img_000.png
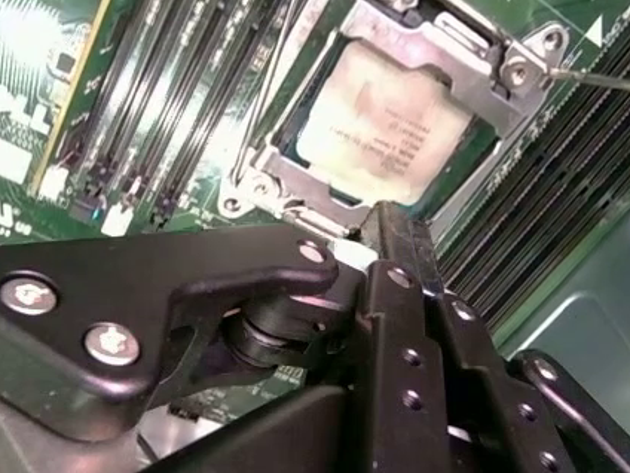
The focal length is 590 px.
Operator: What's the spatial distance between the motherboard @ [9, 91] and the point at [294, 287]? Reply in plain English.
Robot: Between the motherboard @ [9, 91] and the point at [294, 287], the distance is 117mm.
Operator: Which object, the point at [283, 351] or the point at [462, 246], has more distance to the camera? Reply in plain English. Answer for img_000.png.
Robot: As for the point at [283, 351] and the point at [462, 246], the farther away is the point at [462, 246].
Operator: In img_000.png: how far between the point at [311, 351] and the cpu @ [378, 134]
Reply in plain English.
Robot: Measured point to point, the point at [311, 351] and the cpu @ [378, 134] are 81mm apart.
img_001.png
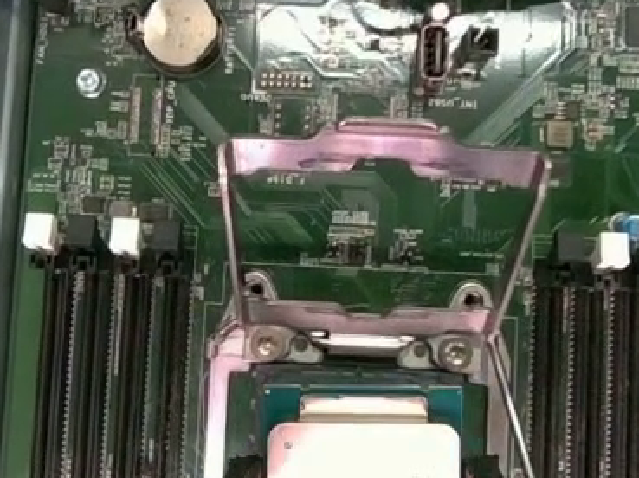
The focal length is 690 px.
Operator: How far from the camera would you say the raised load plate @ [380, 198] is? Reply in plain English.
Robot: The depth of the raised load plate @ [380, 198] is 177mm.
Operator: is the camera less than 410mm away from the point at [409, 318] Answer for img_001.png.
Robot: yep
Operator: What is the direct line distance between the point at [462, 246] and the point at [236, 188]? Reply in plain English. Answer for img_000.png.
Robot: The estimated distance from the point at [236, 188] to the point at [462, 246] is 79mm.
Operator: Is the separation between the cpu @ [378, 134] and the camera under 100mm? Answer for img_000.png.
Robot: nope
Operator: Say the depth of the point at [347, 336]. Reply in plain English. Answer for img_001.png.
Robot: Measured from the camera, the point at [347, 336] is 169mm away.
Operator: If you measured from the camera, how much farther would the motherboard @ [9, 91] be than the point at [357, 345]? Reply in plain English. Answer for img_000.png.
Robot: Along the optical axis, the motherboard @ [9, 91] is offset behind the point at [357, 345] by 74mm.
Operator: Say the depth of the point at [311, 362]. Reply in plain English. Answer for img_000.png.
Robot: The camera is separated from the point at [311, 362] by 117mm.
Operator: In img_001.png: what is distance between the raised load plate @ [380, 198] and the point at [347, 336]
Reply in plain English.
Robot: The vector from the raised load plate @ [380, 198] to the point at [347, 336] has a length of 36mm.
